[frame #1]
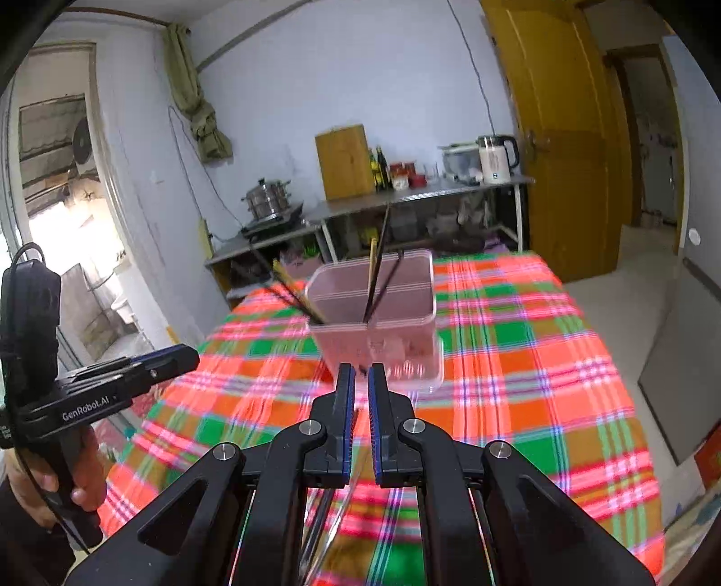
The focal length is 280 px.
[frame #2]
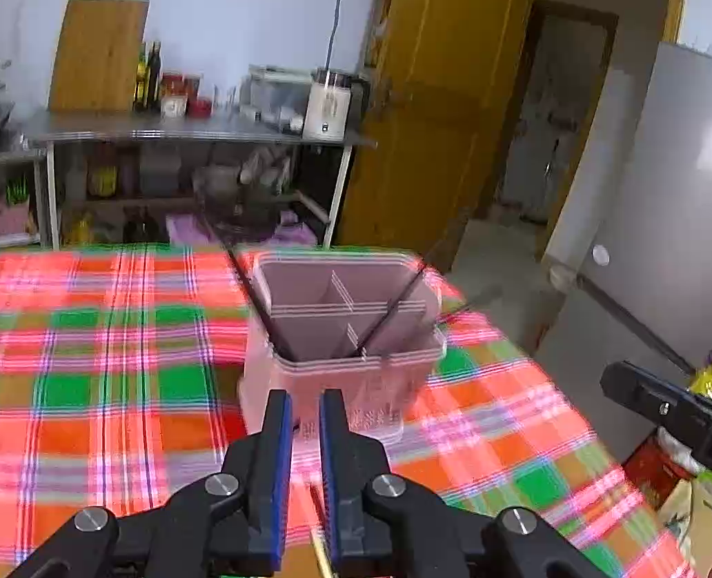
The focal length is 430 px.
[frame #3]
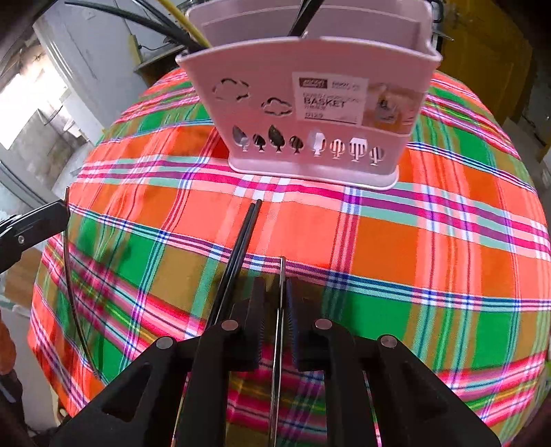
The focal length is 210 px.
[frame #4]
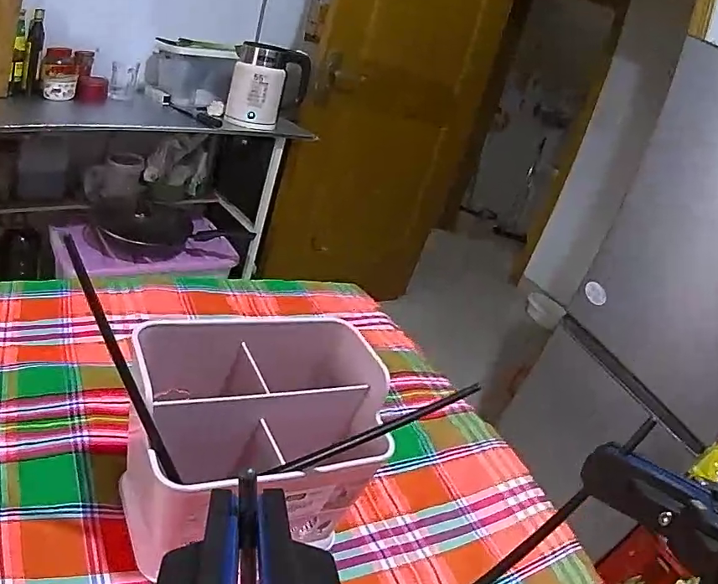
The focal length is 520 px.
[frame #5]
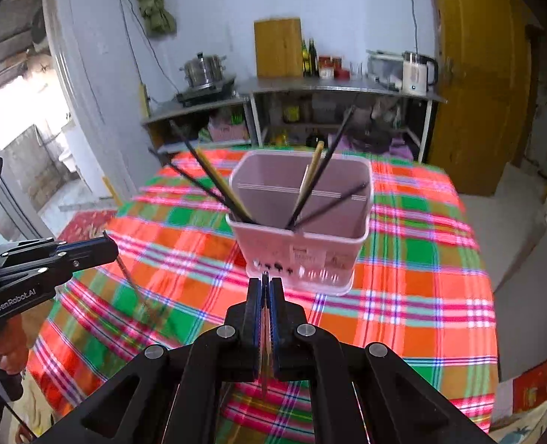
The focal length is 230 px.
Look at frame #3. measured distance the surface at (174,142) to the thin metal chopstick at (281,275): 0.19 m
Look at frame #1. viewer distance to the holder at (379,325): 0.28 m
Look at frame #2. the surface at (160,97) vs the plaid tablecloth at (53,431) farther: The surface at (160,97)
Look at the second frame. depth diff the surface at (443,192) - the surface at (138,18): 0.88 m
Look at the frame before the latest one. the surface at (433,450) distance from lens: 0.47 m
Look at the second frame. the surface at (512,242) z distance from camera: 3.24 m
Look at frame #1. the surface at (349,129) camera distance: 1.42 m
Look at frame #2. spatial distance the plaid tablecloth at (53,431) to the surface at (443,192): 1.96 m
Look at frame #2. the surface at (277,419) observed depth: 0.10 m
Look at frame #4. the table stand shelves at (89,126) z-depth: 1.04 m
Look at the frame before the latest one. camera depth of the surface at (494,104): 3.37 m
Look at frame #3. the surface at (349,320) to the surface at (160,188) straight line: 0.20 m
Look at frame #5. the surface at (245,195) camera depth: 0.26 m
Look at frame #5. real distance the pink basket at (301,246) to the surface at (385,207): 0.21 m
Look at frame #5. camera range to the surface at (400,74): 1.01 m
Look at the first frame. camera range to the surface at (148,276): 1.14 m
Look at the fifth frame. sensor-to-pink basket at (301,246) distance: 0.23 m
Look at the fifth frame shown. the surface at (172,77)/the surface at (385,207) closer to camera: The surface at (385,207)
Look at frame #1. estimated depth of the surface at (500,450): 0.06 m
